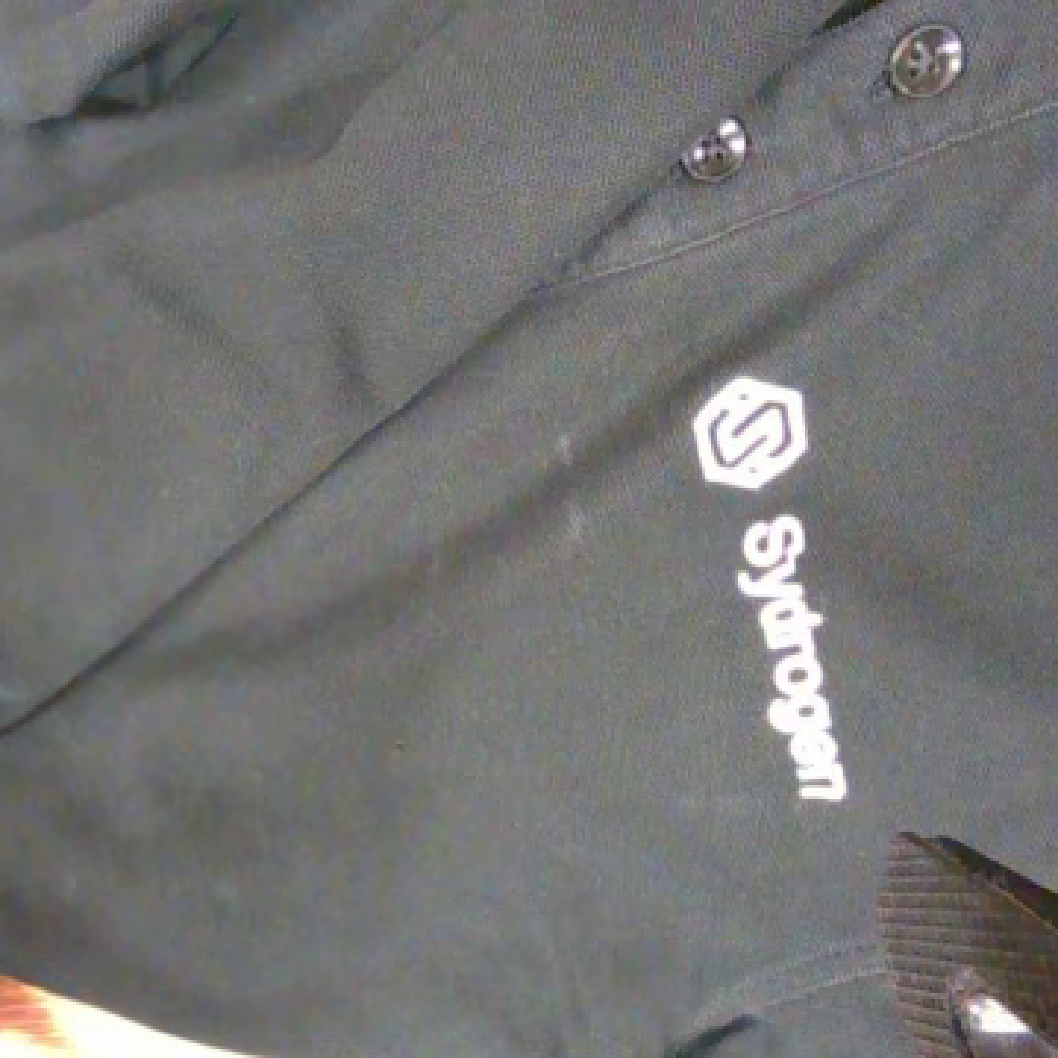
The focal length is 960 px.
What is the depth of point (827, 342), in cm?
18.8
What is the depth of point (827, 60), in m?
0.178
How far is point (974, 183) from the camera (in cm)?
17.7
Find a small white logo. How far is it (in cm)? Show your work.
Position in the image: (750, 424)
Edge pixels: (750, 380), (750, 489)
Size in the image = 489 - 380 = 109 px
Physical size ≈ 2.2 cm
Depth = focal length · physical size / size in the image = 960 · 2.2 / 109 = 19.4 cm
